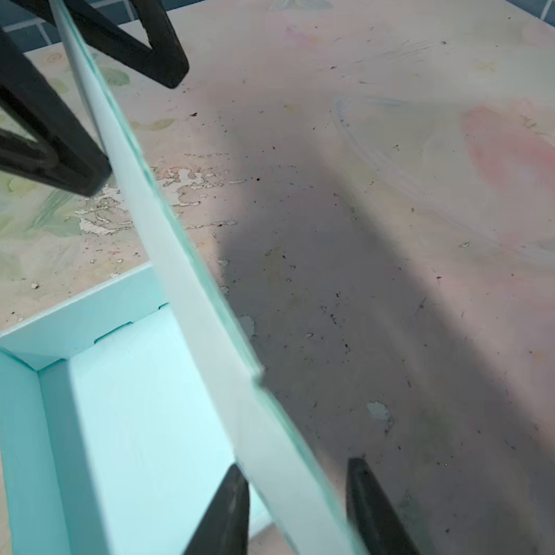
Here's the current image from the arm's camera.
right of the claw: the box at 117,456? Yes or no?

No

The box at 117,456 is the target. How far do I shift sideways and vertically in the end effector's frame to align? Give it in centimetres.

Left: 9.9 cm; down: 9.2 cm

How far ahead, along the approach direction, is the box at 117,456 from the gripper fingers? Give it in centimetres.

7.8 cm

